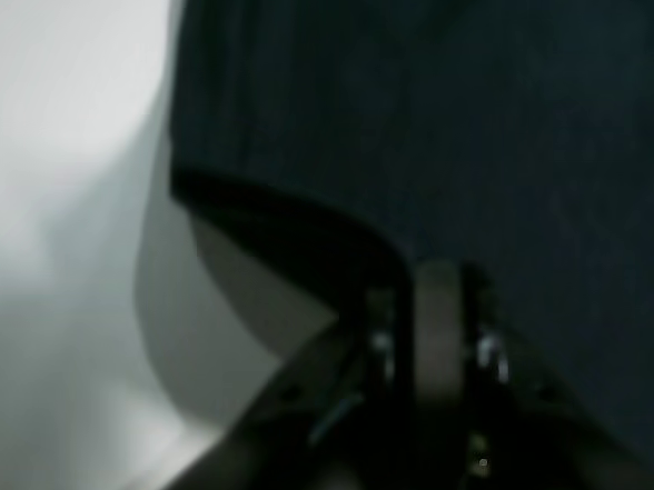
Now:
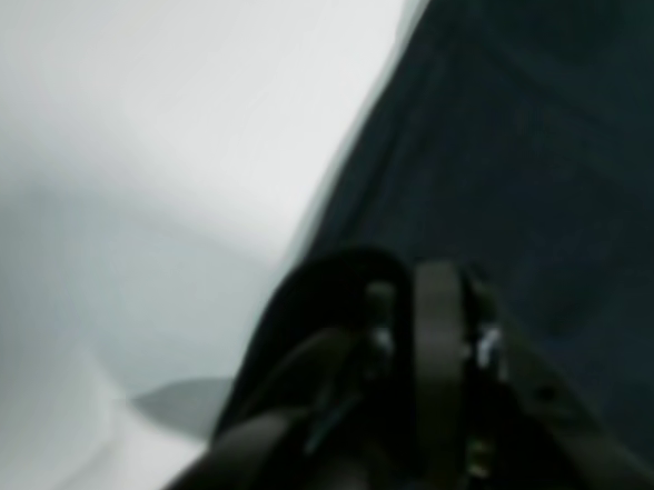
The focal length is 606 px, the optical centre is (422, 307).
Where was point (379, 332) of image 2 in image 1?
on the gripper
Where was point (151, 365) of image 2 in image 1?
out of view
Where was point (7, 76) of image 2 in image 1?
out of view
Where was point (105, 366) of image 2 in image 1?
out of view
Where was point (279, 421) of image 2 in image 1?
on the gripper
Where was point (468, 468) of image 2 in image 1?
on the gripper
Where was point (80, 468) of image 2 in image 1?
out of view
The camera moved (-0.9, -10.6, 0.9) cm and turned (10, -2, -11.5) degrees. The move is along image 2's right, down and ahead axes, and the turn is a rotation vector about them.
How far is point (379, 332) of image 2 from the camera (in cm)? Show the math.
Match in image 1: it moves with the camera, so can't triangulate
Estimated depth ≈ 9.7 cm
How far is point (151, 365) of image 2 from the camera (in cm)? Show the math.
Match in image 1: out of view, so can't triangulate
Estimated depth ≈ 18.4 cm
